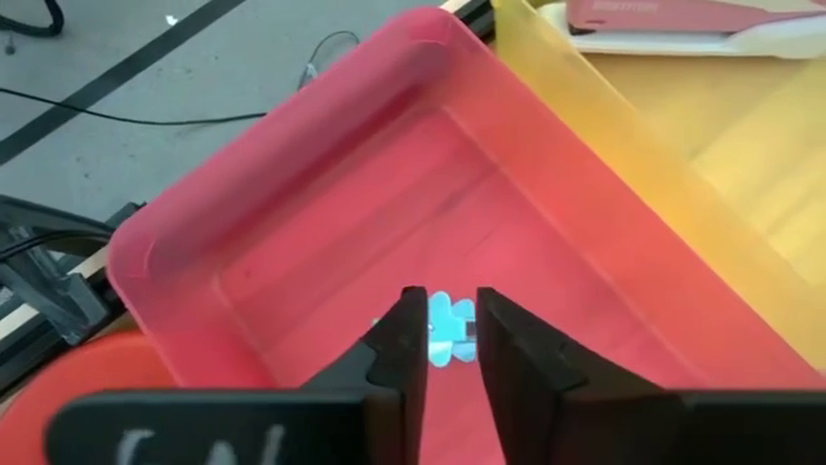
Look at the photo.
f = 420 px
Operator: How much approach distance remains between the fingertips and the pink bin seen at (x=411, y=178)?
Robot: 13.9 centimeters.
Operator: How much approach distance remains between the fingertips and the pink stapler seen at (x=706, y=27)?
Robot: 15.4 centimeters.
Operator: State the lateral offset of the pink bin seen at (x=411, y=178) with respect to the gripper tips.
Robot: 1.4 centimeters to the left.
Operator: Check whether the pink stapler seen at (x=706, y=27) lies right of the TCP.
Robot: Yes.
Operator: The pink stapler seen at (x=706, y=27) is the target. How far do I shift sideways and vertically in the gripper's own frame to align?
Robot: 14.7 centimeters to the right, then 8.5 centimeters up.
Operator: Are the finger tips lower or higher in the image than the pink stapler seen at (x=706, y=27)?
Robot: Lower.
